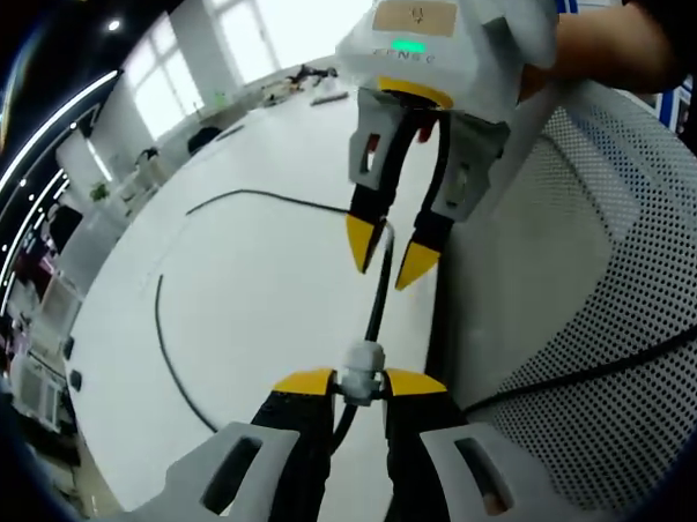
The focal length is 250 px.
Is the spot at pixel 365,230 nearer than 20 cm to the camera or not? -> yes
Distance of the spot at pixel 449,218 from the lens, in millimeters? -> The depth is 131 mm.
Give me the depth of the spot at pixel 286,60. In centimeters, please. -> The depth is 164.5 cm.
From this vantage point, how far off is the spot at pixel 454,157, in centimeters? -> The depth is 11.1 cm.
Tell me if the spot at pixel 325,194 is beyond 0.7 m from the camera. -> no
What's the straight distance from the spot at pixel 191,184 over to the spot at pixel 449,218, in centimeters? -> About 88.6 cm apart.
